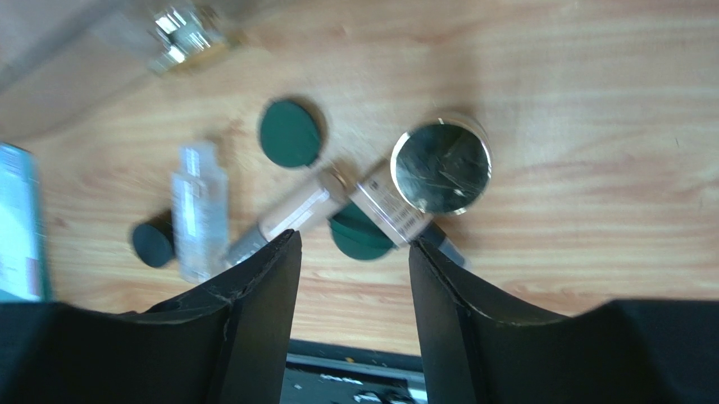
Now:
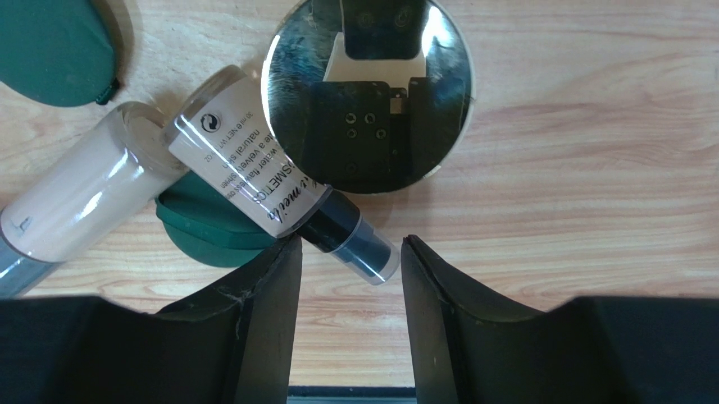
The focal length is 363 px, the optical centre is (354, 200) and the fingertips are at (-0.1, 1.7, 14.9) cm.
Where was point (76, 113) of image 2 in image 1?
[295, 171]
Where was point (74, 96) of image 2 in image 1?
[297, 163]
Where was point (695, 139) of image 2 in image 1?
[675, 184]
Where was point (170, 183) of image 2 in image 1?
[341, 208]
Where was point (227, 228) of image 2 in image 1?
[366, 235]
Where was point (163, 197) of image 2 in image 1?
[335, 217]
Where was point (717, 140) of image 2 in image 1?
[692, 184]
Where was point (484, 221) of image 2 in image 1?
[528, 237]
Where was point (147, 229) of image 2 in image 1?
[320, 236]
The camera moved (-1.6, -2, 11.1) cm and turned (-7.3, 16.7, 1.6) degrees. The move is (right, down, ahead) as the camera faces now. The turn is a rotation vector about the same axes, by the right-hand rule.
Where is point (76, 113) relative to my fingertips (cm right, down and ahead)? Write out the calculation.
Same point in image 1: (295, 171)
Lens distortion: small
Without the rotation = (295, 171) rotated by (7.3, -16.7, -1.6) degrees = (173, 122)
Disparity in x = 173 - 76 = 97 px
Pixels from centre = 173 - 354 = -181 px
Depth = (focal length × move right - pixels from centre × move ahead) / disparity = (363 × (-1.6) - (-181) × 11.1) / 97 = (-580.8 - (-2009.1)) / 97 = 1428.3 / 97 = 14.7 cm
Right of the camera ≈ -11.4 cm
Down from the camera ≈ -3.6 cm
Offset = (right, down, depth) - fingertips = (-11.4, -3.6, 14.7) - (-0.1, 1.7, 14.9) = (-11.3, -5.3, -0.2) cm
Between the fingers? no
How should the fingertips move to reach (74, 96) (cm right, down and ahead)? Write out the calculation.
Same point in image 1: (297, 163)
Lens distortion: small
Without the rotation = (297, 163) rotated by (7.3, -16.7, -1.6) degrees = (175, 112)
Disparity in x = 175 - 74 = 101 px
Pixels from centre = 175 - 354 = -179 px
Depth = (focal length × move right - pixels from centre × move ahead) / disparity = (363 × (-1.6) - (-179) × 11.1) / 101 = (-580.8 - (-1986.9)) / 101 = 1406.1 / 101 = 13.9 cm
Right of the camera = (x - centre x) × depth / focal length = (74 - 354) × 13.9 / 363 = -10.7 cm
Down from the camera = (y - centre y) × depth / focal length = (96 - 200) × 13.9 / 363 = -4.0 cm
Offset = (right, down, depth) - fingertips = (-10.7, -4.0, 13.9) - (-0.1, 1.7, 14.9) = (-10.6, -5.7, -1.0) cm
Between the fingers? no
